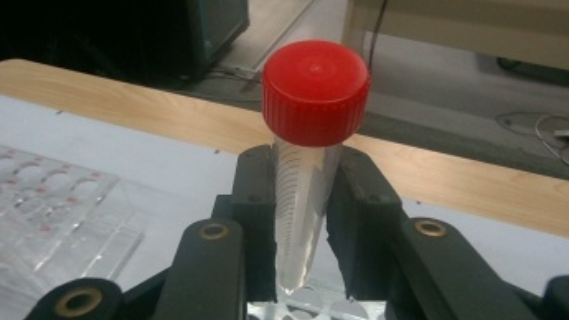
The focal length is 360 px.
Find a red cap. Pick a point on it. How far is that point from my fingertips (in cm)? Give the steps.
Where the fingertips would meet: at (303, 200), depth ≈ 11.2 cm
Red cap: at (315, 71), depth ≈ 6.1 cm
Ahead = object depth − fingertip depth = 6.1 − 11.2 = -5.1 cm
Right of the fingertips ≈ -0.2 cm
Down from the fingertips ≈ -2.5 cm
Total distance = √(ahead² + right² + down²) = √((-5.1)² + (-0.2)² + (-2.5)²) = 5.7 cm
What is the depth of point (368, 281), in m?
0.082
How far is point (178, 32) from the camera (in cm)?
142.1
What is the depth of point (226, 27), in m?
1.763
